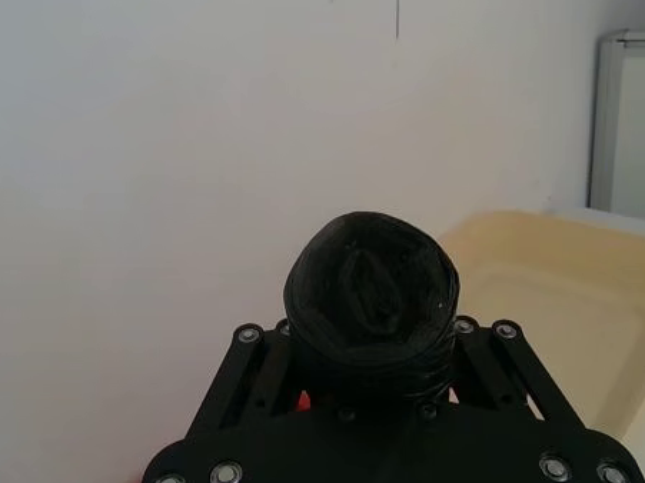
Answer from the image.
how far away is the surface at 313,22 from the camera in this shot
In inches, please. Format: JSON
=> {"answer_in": 16.6}
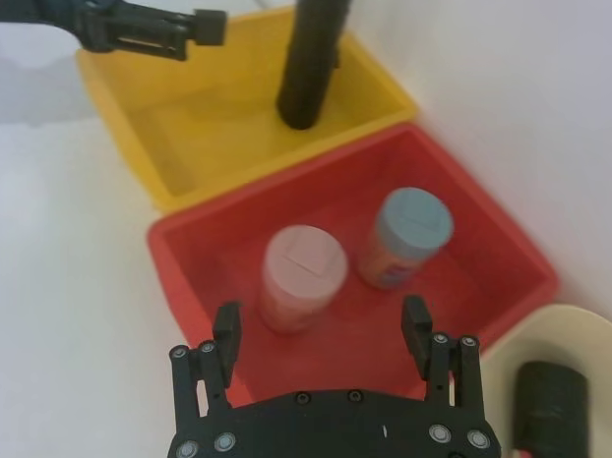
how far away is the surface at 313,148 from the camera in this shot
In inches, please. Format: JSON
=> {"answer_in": 11.7}
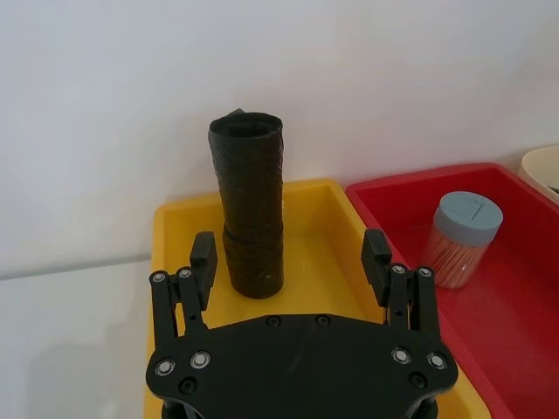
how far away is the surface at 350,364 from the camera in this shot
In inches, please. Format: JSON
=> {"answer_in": 3.9}
